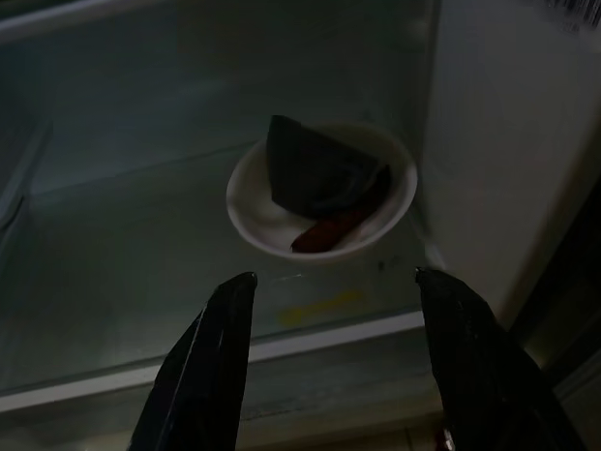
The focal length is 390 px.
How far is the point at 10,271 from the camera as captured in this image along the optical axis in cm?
39.0

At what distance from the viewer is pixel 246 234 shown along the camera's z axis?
26.8 cm

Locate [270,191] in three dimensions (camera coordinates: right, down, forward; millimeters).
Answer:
(-24, -27, 309)

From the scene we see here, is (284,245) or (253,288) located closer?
(253,288)

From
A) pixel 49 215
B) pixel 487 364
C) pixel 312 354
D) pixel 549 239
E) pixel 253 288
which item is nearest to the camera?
pixel 487 364

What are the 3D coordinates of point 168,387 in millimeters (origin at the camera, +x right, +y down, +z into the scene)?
(-23, 28, 68)

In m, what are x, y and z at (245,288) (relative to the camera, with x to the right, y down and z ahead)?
(-0.014, 0.016, 0.096)

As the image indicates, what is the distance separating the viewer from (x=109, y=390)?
0.254m

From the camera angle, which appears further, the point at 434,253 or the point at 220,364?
the point at 434,253

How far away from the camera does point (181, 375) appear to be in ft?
0.230

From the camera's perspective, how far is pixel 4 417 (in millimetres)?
266

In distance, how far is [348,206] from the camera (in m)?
0.281

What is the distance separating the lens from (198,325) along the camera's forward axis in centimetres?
8.1

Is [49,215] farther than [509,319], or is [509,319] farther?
[49,215]

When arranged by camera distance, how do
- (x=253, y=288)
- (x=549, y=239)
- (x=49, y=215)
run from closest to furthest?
1. (x=253, y=288)
2. (x=549, y=239)
3. (x=49, y=215)

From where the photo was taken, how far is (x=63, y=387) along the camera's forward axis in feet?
0.844

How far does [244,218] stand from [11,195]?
28.0 cm

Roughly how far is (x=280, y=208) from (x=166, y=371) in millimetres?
236

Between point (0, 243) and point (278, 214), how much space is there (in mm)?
296

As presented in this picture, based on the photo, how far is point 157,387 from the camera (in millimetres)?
69

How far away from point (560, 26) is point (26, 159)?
47.9 cm

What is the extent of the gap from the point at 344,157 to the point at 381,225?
0.055 meters

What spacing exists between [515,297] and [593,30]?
0.123 m
